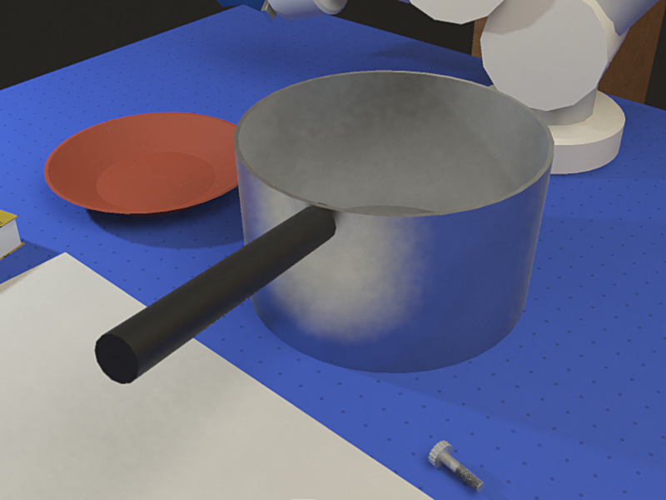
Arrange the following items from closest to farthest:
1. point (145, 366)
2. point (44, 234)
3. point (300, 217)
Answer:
point (145, 366), point (300, 217), point (44, 234)

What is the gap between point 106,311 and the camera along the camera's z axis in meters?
0.574

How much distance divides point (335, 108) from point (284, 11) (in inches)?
8.04

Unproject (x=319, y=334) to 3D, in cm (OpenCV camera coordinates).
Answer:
(-0.8, 5.1, 52.0)

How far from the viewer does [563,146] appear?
705mm

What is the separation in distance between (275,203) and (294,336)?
95 mm

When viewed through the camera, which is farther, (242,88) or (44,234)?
(242,88)

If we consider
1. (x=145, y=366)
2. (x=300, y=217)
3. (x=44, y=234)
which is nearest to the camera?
(x=145, y=366)

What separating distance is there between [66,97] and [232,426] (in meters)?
0.497

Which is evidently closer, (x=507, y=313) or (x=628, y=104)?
(x=507, y=313)

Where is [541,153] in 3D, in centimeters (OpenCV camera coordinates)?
(13.4, -6.2, 54.8)

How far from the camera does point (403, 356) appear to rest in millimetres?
515

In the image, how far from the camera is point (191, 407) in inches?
19.66

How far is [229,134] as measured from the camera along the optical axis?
746mm

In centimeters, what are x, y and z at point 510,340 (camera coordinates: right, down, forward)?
(11.4, 5.8, 54.8)

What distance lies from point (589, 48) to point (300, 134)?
9.31 inches

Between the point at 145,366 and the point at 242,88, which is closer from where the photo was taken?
the point at 145,366

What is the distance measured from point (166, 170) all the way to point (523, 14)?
0.319 meters

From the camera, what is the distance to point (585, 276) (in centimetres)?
60.6

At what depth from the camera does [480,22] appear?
1.556 m

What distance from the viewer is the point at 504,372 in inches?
20.62

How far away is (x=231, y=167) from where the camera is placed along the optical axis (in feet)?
2.350

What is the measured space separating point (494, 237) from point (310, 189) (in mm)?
204
